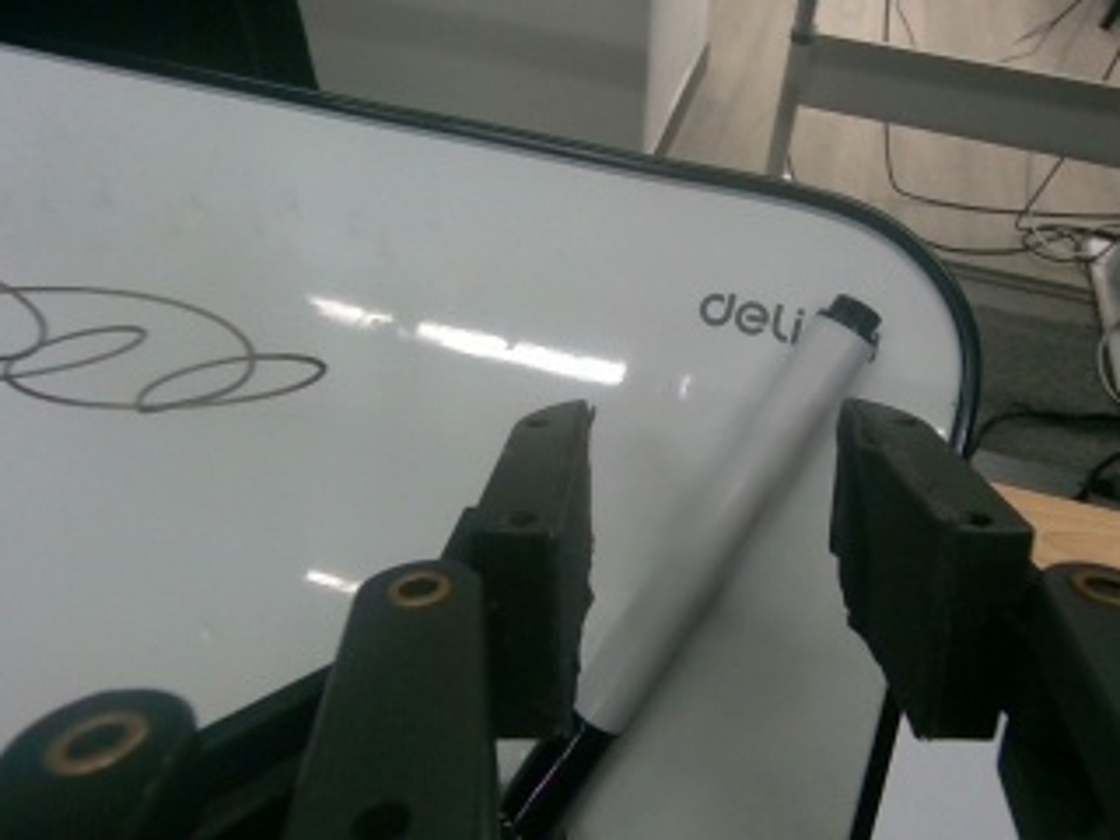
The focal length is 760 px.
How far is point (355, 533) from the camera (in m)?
0.133
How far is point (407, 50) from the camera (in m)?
1.524
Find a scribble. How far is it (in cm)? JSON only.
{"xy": [82, 348], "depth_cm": 14.2}
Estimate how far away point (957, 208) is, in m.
1.822
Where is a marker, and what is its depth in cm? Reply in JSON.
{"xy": [624, 673], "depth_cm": 12.3}
